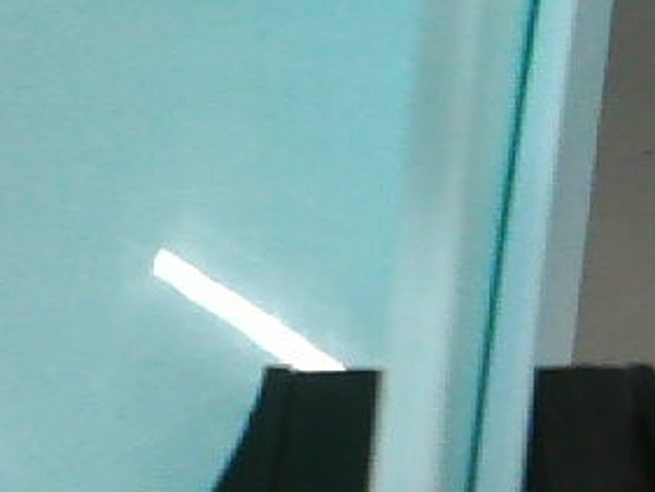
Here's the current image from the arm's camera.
* **pixel (208,376) range from camera (cm):** 20.9
* **pixel (332,259) → pixel (371,206) length (cm):** 1.2
* **camera depth of pixel (187,246) (cm):** 20.6
